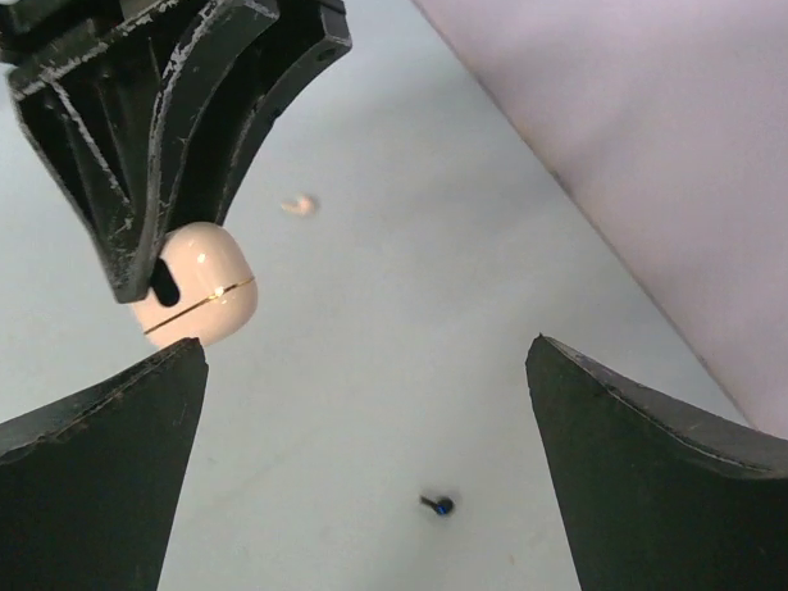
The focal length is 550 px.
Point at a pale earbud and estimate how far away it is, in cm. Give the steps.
Location: (199, 305)
Edge pixels: (166, 239), (217, 341)
Size in the image = sqrt((217 - 166)**2 + (341 - 239)**2) = 114 px
Real size ~ 4.2 cm
Distance = focal length * real size / size in the image = 550 * 4.2 / 114 = 20.3 cm
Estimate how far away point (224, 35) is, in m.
0.157
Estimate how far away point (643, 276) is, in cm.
66.9
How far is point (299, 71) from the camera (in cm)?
19.5
